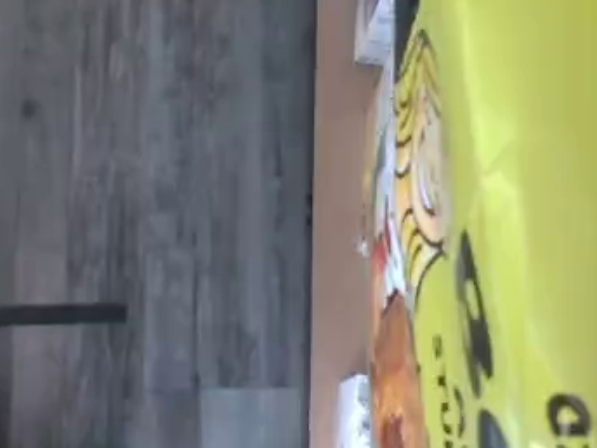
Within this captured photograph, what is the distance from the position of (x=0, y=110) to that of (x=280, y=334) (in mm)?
338

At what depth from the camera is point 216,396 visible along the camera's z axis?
3.189 feet

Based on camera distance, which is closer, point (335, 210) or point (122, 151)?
point (335, 210)

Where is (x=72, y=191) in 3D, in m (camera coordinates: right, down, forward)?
(-0.213, -0.030, 1.004)

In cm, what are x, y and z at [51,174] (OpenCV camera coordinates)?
(-23.3, -4.6, 100.6)

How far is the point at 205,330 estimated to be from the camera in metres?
0.984

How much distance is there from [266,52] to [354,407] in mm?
431

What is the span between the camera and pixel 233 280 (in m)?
0.994

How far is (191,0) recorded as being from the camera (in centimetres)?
104.6

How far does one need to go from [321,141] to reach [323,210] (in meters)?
0.064

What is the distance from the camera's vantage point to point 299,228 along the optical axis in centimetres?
100.6

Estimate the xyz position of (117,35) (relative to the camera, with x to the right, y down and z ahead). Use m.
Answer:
(-0.174, -0.181, 1.036)

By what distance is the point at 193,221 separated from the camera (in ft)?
3.291

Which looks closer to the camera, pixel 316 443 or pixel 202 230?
pixel 316 443

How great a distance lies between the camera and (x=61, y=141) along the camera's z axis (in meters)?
1.013

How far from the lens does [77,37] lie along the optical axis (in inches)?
40.69

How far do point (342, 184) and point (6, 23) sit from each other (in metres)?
0.365

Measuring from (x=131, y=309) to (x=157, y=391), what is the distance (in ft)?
0.263

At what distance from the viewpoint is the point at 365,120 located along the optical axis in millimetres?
961

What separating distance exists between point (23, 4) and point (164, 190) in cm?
22.5

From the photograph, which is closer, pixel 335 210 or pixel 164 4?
pixel 335 210
